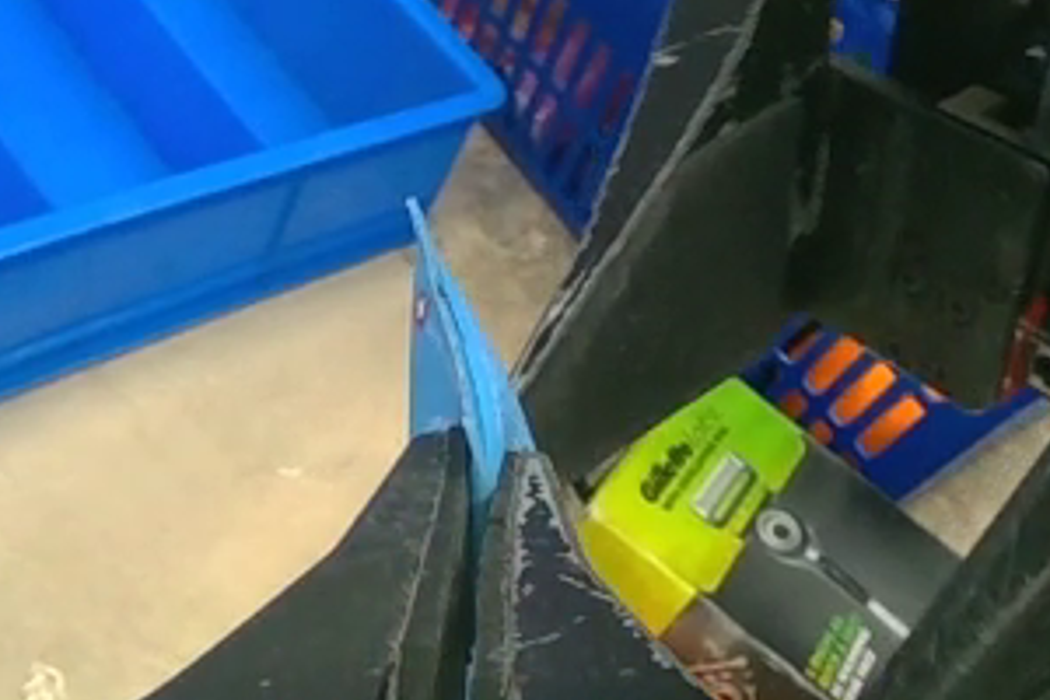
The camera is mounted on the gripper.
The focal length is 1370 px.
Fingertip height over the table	28.1 centimeters
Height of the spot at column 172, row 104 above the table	3.4 centimeters
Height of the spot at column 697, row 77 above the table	28.8 centimeters
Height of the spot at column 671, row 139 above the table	28.0 centimeters
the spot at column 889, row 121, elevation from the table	28.9 centimeters
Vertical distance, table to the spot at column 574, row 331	25.9 centimeters
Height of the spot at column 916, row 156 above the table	28.7 centimeters
